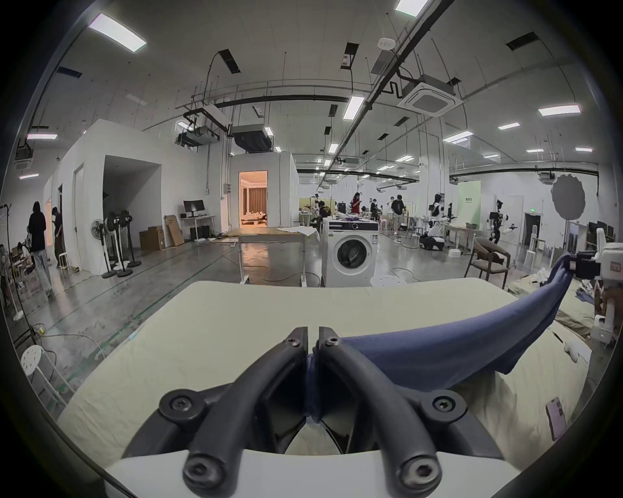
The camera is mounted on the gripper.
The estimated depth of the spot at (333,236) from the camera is 201 cm.
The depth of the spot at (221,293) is 84 cm.
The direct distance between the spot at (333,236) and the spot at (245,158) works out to 603 cm.
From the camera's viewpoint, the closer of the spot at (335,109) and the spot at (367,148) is the spot at (335,109).
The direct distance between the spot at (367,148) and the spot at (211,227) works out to 787 cm.
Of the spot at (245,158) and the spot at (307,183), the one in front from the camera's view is the spot at (245,158).
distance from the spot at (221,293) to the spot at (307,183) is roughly 753 cm
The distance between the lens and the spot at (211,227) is 591 cm.
